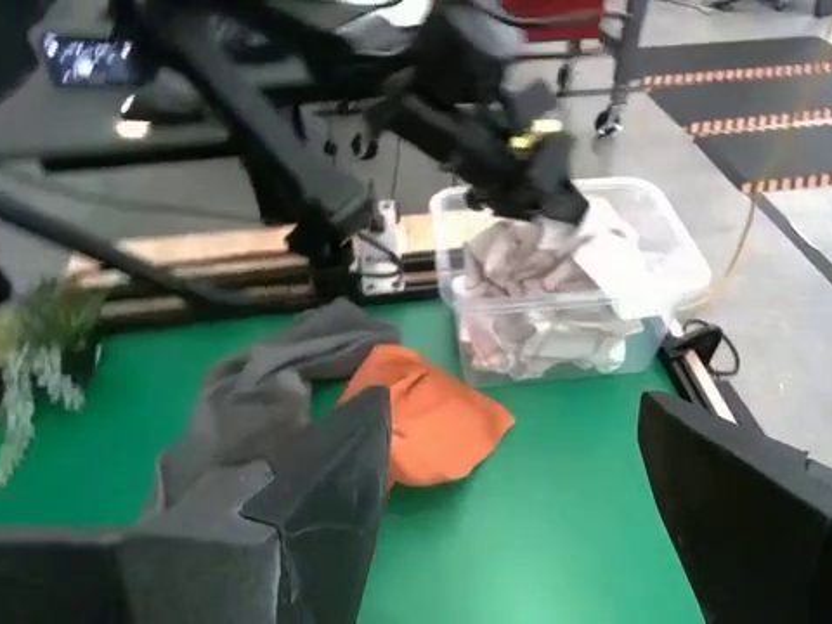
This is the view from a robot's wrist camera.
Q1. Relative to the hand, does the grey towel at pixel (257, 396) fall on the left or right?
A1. left

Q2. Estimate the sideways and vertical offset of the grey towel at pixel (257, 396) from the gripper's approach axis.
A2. left: 0.190 m, down: 0.176 m

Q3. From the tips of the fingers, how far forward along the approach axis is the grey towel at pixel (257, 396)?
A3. roughly 0.325 m

